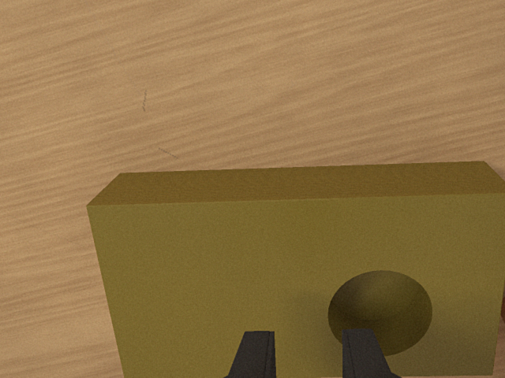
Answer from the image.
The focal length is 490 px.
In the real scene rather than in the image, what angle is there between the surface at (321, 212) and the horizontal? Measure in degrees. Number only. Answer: 0
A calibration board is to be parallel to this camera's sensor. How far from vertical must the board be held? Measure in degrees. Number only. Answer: 67
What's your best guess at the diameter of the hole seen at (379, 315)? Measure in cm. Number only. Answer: 4.3
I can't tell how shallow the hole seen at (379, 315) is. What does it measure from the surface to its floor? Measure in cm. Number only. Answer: 2.6
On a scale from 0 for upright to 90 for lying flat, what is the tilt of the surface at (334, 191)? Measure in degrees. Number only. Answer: 0
